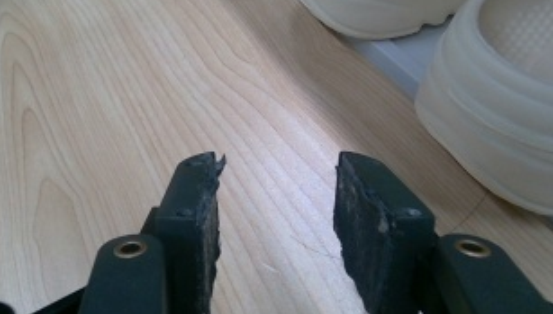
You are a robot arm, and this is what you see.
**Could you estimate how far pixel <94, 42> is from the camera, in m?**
Roughly 0.255 m.

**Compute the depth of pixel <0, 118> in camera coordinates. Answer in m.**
Roughly 0.226 m.

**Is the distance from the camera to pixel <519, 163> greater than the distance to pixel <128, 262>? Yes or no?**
Yes.

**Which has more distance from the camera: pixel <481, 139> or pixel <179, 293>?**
Pixel <481, 139>.

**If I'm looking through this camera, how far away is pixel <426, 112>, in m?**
Roughly 0.158 m.

